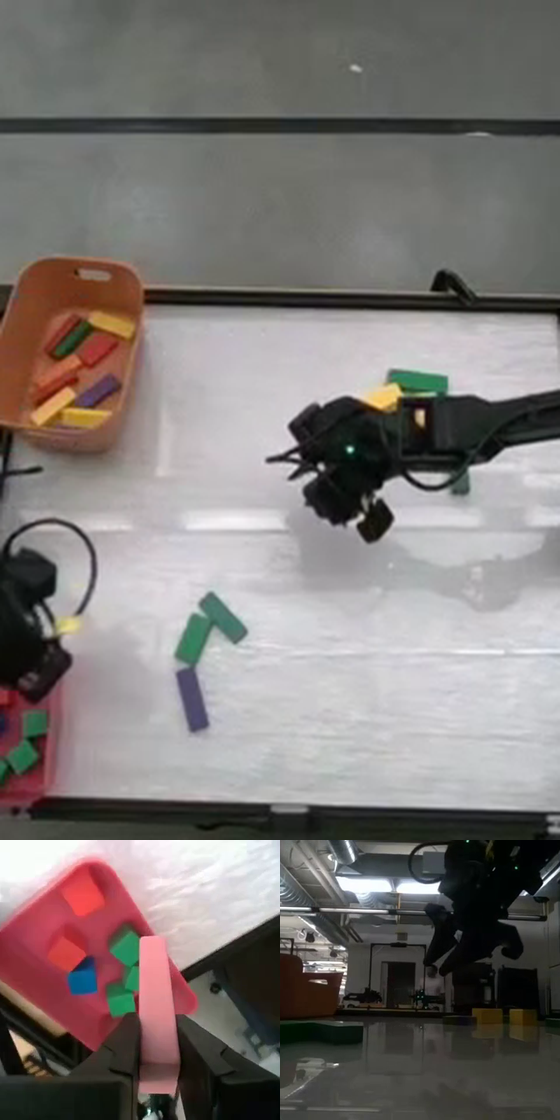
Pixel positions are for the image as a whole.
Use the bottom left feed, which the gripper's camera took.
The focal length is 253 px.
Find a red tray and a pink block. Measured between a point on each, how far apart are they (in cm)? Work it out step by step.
Red tray: pixel (2, 956), depth ≈ 24.0 cm
Pink block: pixel (154, 998), depth ≈ 10.3 cm
Offset across the image ≈ 13.3 cm
Depth offset = 24.0 - 10.3 = 13.7 cm
Distance = sqrt(offset across the image^2 + depth offset^2) = sqrt(13.3^2 + 13.7^2) = 19.1 cm
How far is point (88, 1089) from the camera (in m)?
0.035
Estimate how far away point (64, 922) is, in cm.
26.5
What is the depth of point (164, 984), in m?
0.109
